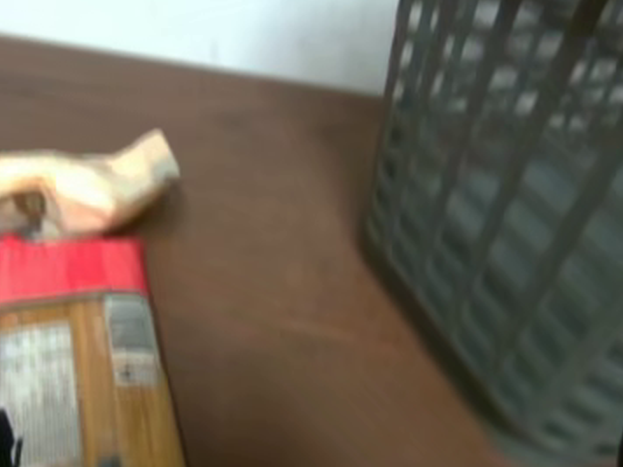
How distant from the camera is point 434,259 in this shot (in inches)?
13.09

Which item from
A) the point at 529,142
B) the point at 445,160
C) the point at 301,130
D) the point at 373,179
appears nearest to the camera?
the point at 529,142

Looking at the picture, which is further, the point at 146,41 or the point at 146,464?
the point at 146,41

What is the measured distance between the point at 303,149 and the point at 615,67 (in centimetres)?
34.5

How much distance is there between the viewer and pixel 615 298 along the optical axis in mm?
227

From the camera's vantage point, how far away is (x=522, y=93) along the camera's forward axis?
0.795ft

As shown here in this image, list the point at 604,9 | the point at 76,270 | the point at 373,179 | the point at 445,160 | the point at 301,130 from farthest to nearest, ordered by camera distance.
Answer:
the point at 301,130 → the point at 373,179 → the point at 76,270 → the point at 445,160 → the point at 604,9

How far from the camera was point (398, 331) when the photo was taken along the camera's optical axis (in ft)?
1.265

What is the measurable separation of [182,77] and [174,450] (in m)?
0.418

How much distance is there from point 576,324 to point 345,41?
1.407ft

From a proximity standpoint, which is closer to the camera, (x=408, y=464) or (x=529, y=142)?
(x=529, y=142)

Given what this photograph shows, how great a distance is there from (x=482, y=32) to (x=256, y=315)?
21.6cm

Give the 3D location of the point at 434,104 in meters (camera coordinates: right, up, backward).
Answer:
(0.063, 0.067, -0.297)

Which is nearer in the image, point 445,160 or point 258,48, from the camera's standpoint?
point 445,160

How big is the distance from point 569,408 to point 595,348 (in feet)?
0.141

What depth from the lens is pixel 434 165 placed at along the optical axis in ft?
1.016

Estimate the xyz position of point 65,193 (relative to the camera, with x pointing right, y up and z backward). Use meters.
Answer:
(-0.155, 0.025, -0.351)

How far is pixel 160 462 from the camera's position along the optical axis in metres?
0.260

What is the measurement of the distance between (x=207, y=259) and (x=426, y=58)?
201 millimetres

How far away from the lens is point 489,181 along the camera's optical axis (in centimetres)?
27.3

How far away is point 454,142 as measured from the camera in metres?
0.291

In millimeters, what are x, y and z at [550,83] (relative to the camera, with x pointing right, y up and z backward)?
(93, 59, -228)

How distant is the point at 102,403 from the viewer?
27.0cm
